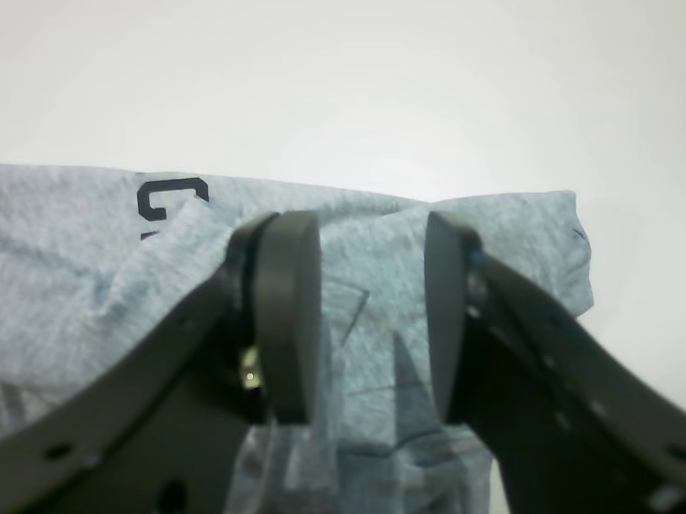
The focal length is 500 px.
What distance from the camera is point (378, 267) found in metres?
0.217

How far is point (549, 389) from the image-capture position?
6.3cm

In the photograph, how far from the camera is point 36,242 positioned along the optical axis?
0.815ft

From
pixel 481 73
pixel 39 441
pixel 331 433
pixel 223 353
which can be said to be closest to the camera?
pixel 39 441

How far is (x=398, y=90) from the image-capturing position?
0.251 metres

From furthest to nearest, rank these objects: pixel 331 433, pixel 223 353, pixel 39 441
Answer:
pixel 331 433, pixel 223 353, pixel 39 441

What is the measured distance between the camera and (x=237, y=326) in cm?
8.9

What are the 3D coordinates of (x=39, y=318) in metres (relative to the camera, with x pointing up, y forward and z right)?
(-0.026, 0.222, -0.126)

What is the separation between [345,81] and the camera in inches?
9.98

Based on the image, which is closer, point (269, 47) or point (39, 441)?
point (39, 441)

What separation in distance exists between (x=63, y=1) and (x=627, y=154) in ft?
0.959

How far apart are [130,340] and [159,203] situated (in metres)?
0.066

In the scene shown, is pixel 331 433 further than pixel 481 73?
No

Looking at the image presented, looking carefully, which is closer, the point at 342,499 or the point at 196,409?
the point at 196,409

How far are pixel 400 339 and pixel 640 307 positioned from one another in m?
0.119

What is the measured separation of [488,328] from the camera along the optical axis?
0.080m

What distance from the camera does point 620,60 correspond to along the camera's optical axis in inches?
9.55

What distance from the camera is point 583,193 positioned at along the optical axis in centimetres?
23.5

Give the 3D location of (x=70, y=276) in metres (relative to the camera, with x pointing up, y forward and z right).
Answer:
(-0.009, 0.228, -0.116)

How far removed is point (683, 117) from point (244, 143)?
0.219 metres

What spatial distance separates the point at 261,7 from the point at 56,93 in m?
0.110

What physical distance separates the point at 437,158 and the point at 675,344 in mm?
145

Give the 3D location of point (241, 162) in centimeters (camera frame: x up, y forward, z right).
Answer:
(4.6, 25.2, -4.8)
